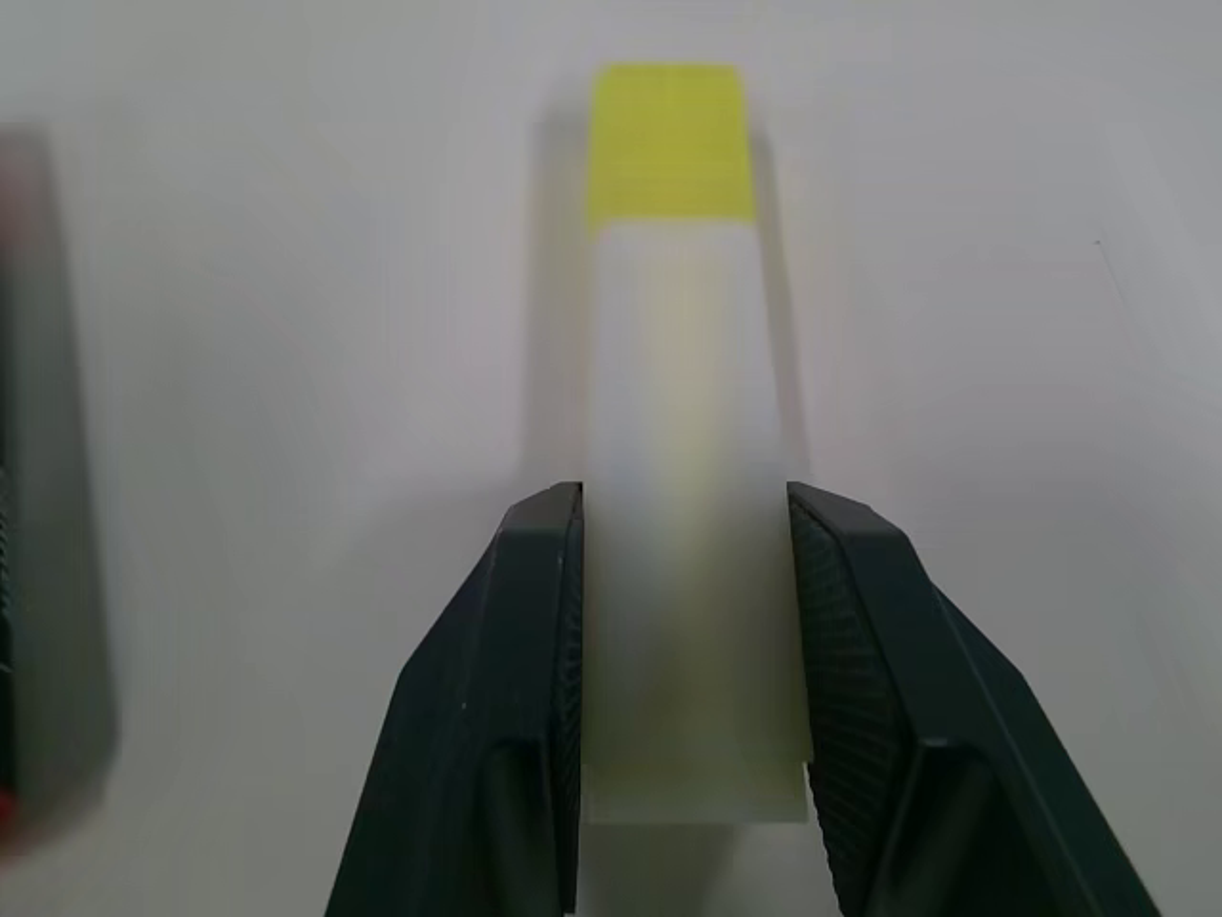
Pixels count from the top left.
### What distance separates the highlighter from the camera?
~9.5 centimetres.

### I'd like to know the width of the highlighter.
~2.4 centimetres.

